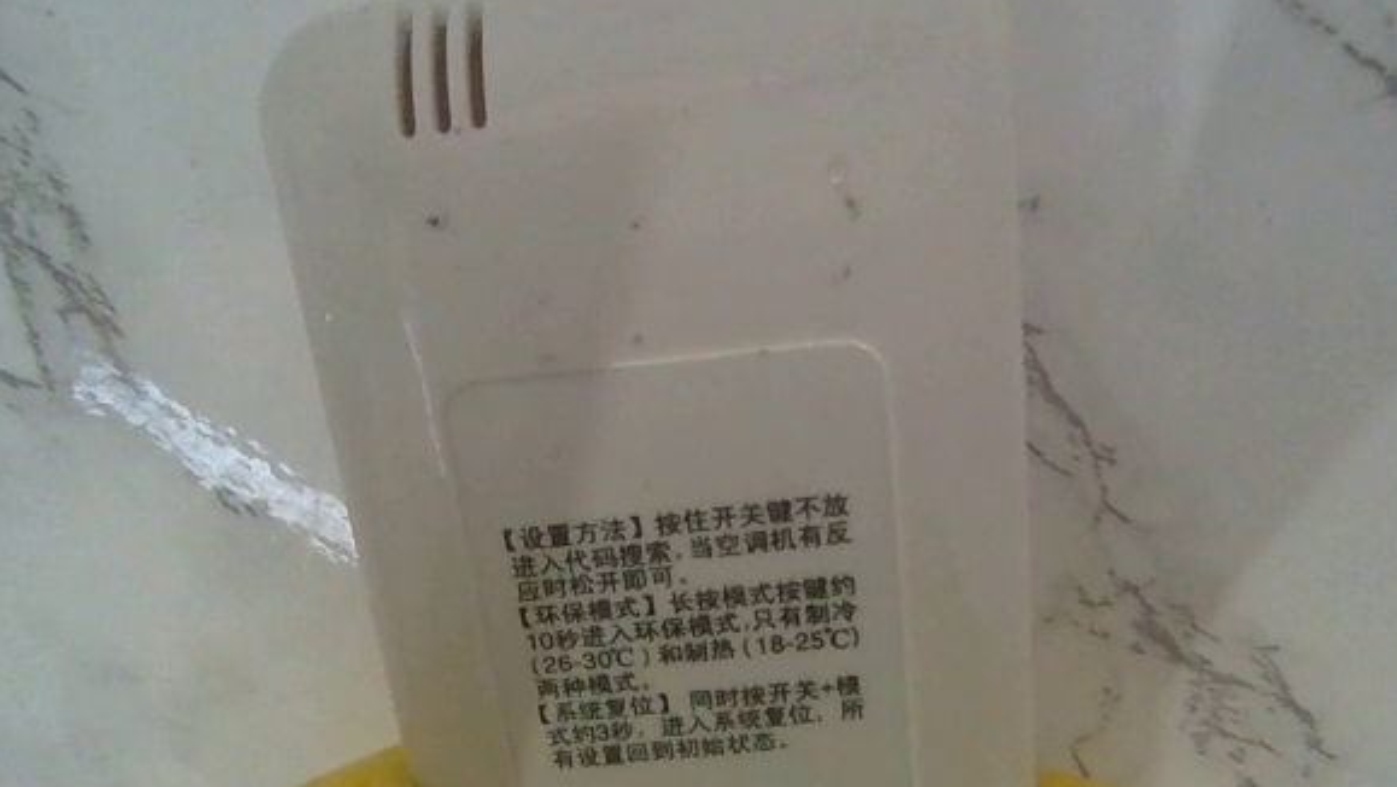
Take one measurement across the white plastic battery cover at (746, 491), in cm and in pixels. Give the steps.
Actual size ≈ 4.9 cm
Endpoints: (354, 514), (1023, 475)
Size in the image = √((1023 - 354)² + (514 - 475)²) = 670 px
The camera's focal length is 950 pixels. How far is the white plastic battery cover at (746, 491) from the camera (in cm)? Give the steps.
Distance from the camera = focal length × actual size / size in the image = 950 × 4.9 / 670 = 6.9 cm
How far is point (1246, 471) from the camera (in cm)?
8.7
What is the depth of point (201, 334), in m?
0.085
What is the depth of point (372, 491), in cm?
6.9
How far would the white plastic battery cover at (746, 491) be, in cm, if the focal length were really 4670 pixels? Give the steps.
Distance from the camera = focal length × actual size / size in the image = 4670 × 4.9 / 670 = 34.2 cm
